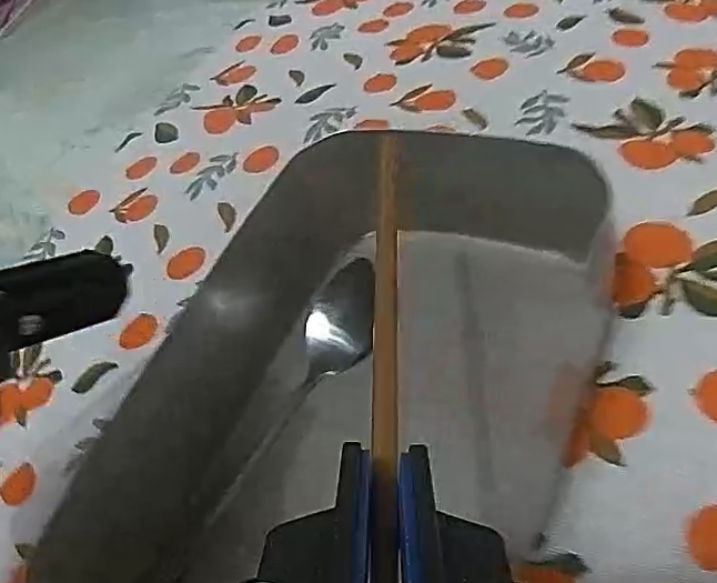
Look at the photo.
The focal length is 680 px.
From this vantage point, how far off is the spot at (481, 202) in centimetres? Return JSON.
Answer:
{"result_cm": 25.6}
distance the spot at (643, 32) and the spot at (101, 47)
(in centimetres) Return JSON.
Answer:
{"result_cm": 48.3}
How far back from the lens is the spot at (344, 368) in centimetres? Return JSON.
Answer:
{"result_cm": 25.2}
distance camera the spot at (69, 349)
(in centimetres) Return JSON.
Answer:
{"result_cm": 31.2}
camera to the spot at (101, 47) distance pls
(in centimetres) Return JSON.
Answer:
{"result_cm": 59.1}
